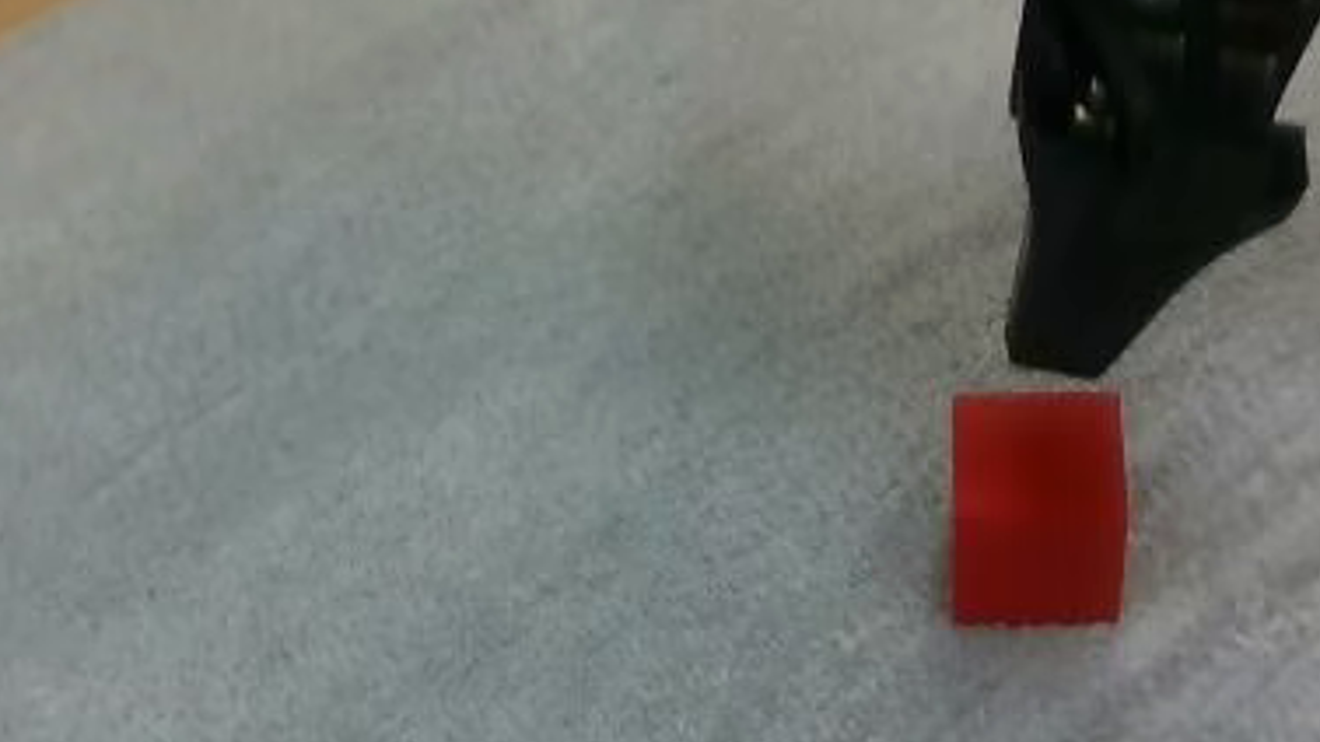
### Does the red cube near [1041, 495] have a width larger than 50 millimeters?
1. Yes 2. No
2

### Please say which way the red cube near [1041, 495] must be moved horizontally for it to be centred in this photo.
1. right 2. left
2

